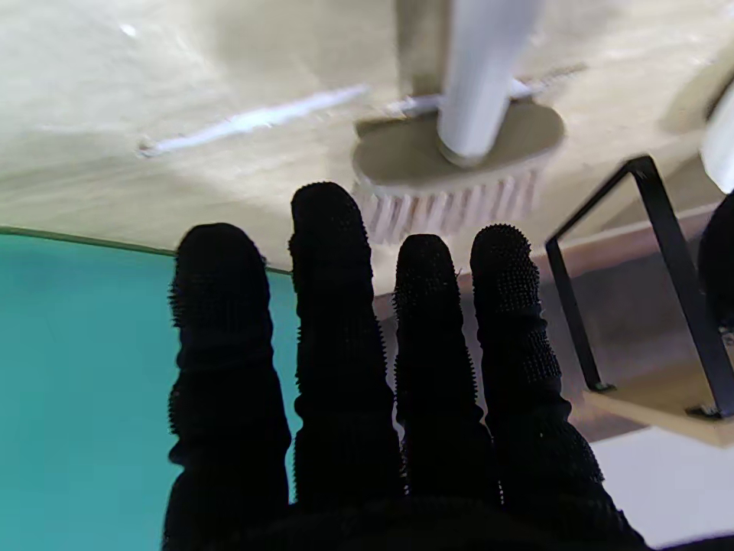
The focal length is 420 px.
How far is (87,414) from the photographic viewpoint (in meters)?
0.172

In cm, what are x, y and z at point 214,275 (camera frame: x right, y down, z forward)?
(-3.0, 0.0, 9.0)

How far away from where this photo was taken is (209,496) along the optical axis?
0.089m

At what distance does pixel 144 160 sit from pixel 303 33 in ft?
0.228

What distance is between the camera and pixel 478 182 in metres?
0.143

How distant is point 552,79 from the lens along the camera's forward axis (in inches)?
5.44

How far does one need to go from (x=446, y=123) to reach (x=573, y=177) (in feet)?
0.510

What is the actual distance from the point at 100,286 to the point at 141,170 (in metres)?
0.067

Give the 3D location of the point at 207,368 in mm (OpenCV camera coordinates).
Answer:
(-32, 19, 92)

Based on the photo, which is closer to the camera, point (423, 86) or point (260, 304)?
point (260, 304)

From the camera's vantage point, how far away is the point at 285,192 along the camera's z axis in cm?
18.2

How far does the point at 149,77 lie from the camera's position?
0.350 ft

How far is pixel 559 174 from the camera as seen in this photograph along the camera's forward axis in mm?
228

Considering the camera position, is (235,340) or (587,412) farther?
(587,412)

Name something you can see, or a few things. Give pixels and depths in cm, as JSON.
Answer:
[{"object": "brush", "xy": [457, 154], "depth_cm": 13.3}]

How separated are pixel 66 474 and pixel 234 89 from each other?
145 millimetres

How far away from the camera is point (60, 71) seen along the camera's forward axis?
0.101m

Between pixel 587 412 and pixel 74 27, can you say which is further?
pixel 587 412
